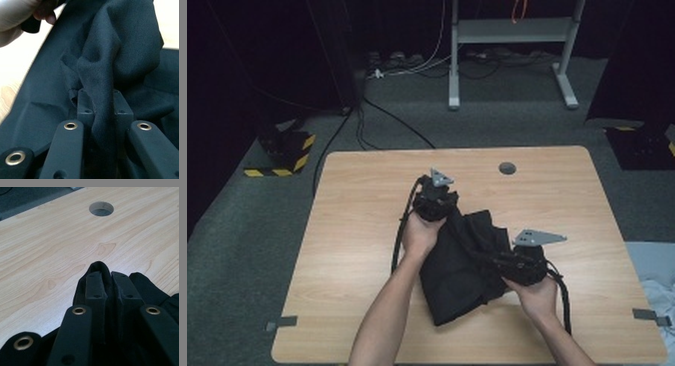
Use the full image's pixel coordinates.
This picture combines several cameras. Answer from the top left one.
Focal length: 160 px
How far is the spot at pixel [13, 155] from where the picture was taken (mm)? 57
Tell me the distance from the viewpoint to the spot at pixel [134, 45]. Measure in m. 0.127
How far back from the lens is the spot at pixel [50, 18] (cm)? 17.9
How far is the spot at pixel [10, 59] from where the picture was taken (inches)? 15.0
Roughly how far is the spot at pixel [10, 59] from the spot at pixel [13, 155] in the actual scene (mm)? 376
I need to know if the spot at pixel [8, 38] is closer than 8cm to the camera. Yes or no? no
